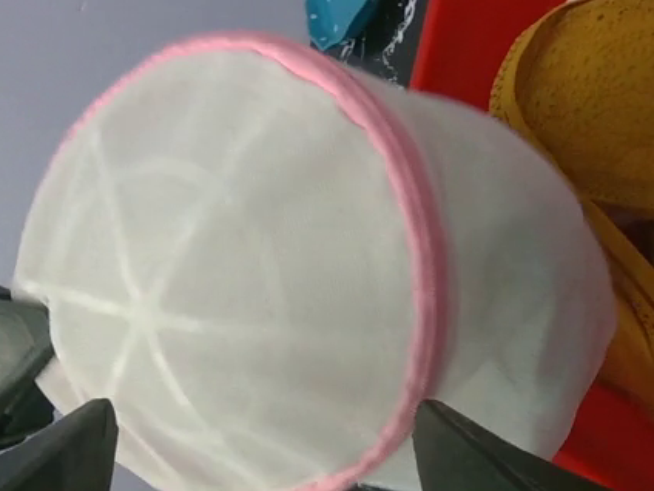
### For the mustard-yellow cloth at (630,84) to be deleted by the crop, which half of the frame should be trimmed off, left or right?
right

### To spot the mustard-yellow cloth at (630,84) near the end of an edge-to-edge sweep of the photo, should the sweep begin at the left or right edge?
left

